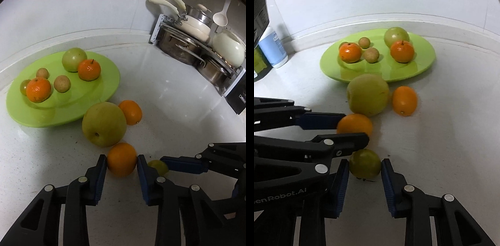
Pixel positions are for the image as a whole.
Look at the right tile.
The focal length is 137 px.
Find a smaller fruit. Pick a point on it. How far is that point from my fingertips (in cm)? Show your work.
Where the fingertips would meet: pixel (366, 163), depth ≈ 12.9 cm
Smaller fruit: pixel (365, 166), depth ≈ 11.0 cm
Ahead = object depth − fingertip depth = 11.0 − 12.9 = -1.9 cm
Right of the fingertips ≈ 0.0 cm
Down from the fingertips ≈ -0.3 cm
Total distance = √(ahead² + right² + down²) = √((-1.9)² + 0.0² + (-0.3)²) = 1.9 cm
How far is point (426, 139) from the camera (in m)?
0.139
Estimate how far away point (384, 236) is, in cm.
9.4
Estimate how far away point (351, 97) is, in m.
0.144
